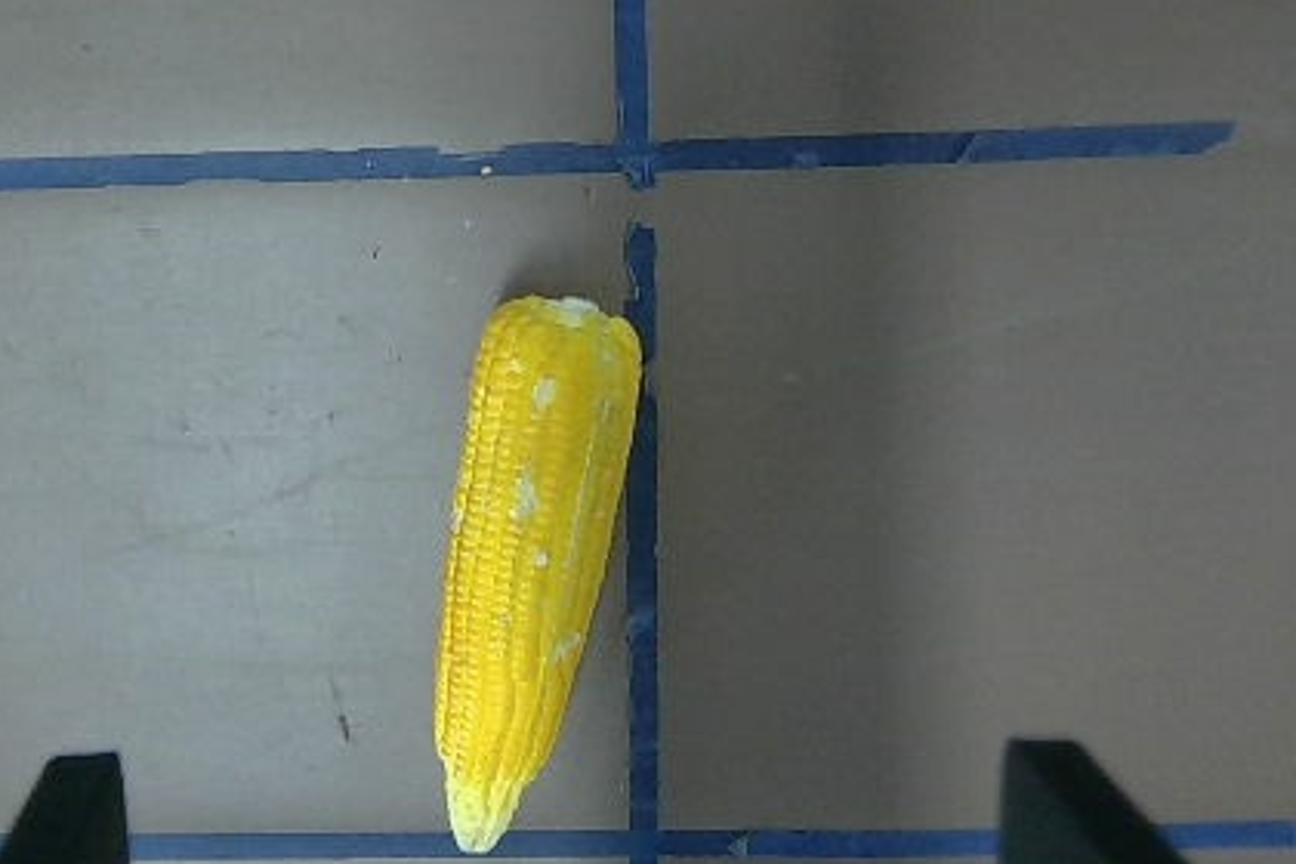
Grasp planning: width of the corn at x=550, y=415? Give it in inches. 1.8 inches
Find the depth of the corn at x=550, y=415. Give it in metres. 0.427 metres
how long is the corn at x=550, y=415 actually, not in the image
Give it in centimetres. 18.3 centimetres
